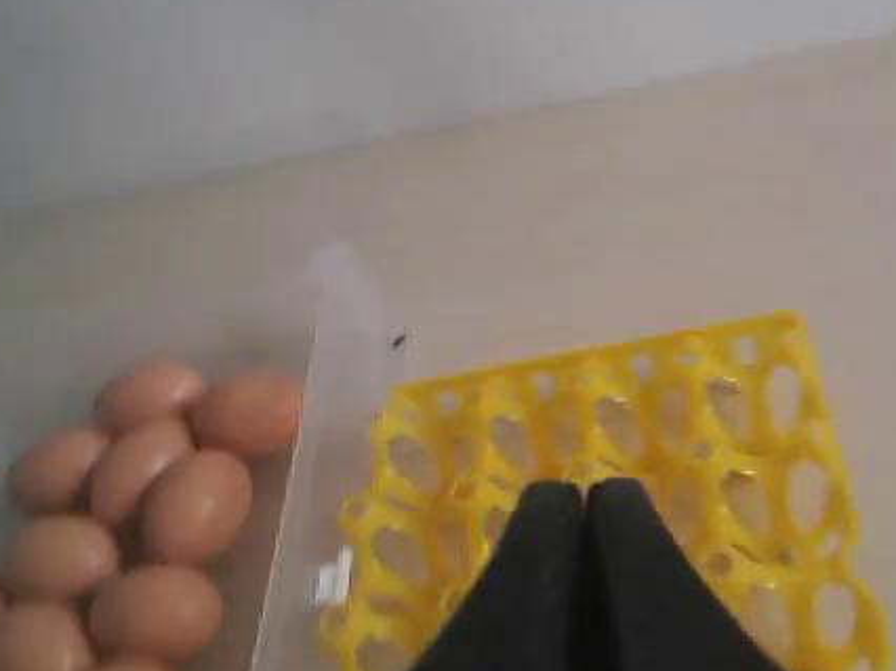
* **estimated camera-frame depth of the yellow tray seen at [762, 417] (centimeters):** 42
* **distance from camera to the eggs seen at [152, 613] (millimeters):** 415
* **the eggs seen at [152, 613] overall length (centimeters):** 5
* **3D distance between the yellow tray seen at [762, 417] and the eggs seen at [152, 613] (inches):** 10
